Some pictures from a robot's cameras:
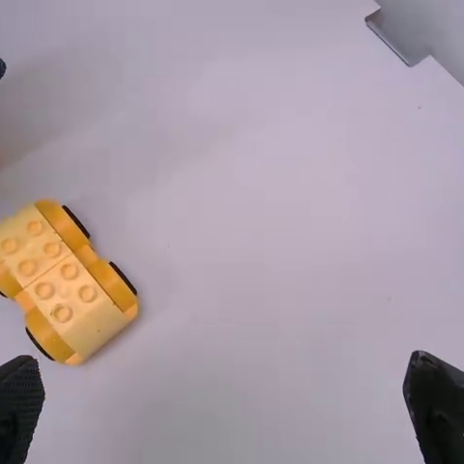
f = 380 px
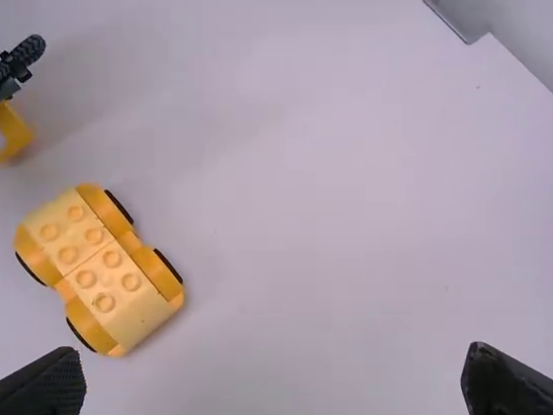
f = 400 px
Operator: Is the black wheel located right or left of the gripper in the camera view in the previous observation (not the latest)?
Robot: left
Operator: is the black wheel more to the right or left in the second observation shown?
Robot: left
